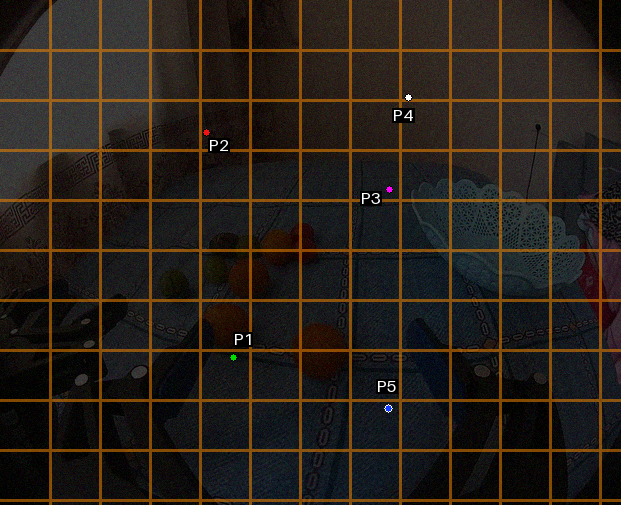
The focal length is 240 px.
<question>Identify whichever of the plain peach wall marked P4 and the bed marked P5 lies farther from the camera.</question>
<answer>The plain peach wall.</answer>
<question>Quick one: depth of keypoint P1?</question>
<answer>About 17.2 centimeters.</answer>
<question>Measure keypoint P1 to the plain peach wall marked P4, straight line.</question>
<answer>About 123.9 centimeters.</answer>
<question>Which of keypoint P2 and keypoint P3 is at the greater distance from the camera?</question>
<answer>Keypoint P2.</answer>
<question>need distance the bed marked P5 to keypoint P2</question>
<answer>About 81.9 centimeters.</answer>
